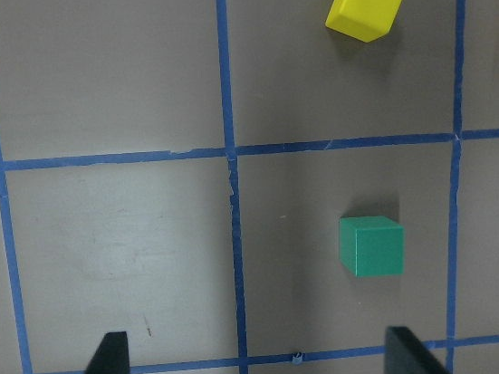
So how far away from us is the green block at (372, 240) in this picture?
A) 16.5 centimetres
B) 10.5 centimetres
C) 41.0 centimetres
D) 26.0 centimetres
C) 41.0 centimetres
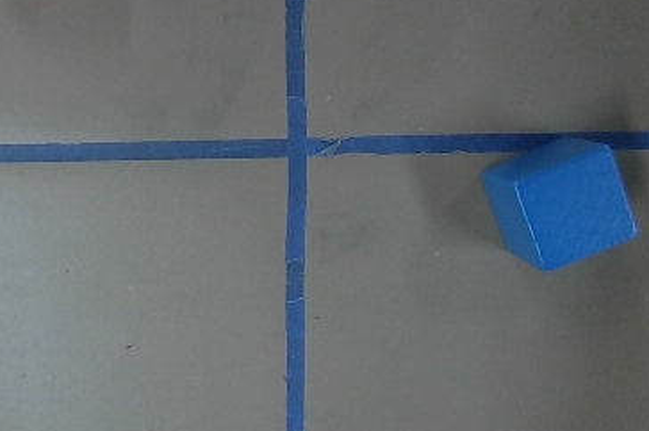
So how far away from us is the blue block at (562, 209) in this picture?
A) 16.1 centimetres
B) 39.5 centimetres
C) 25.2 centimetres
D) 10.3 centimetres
B) 39.5 centimetres
